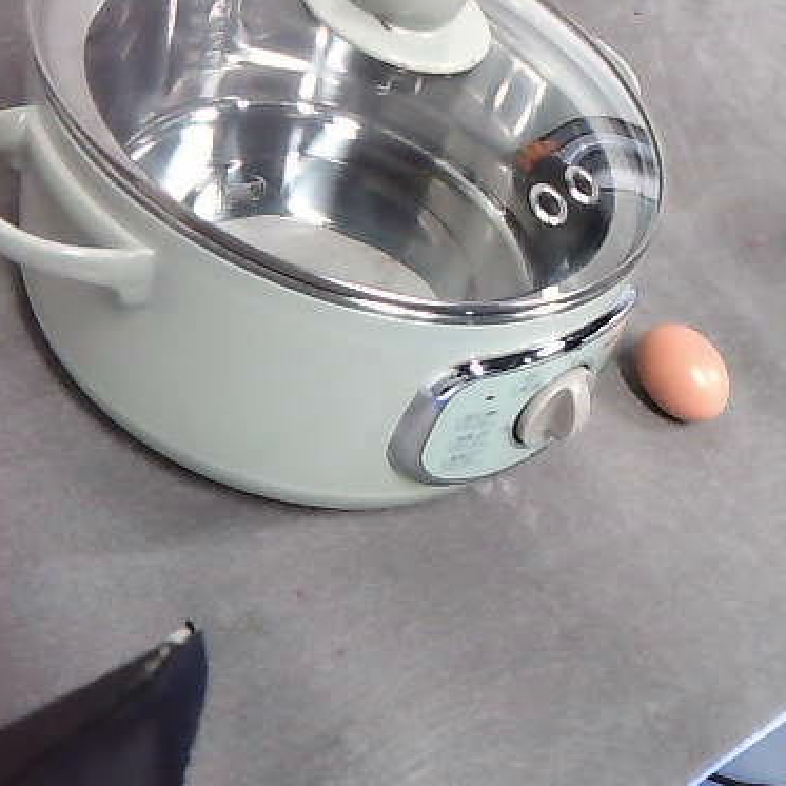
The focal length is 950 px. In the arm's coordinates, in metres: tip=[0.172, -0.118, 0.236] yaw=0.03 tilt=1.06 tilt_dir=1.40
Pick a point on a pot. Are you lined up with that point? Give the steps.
Pot: pixel (264, 319)
Where the gripper would land if it went straight down: below the picture
Gap right in the picture ≈ -0.050 m
Gap up in the picture ≈ 0.160 m
Picture right, in the arm's axes = (cos(yaw), sin(yaw)) = (cos(0.03), sin(0.03)) = (1.000, 0.030)
Picture up, in the arm's axes = (-sin(yaw), cos(yaw)) = (-0.030, 1.000)
Move = gap right · picture right + gap up · picture up = -0.050 · (1.000, 0.030) + 0.160 · (-0.030, 1.000) = (-0.055, 0.159) m
Target = tip + move = (0.172, -0.118) + (-0.055, 0.159) = (0.117, 0.041) m
Length of the move = √((-0.055)² + 0.159²) = 0.168 m
Lined up (within 0.02 m)? 0.168 ≥ 0.02, so no
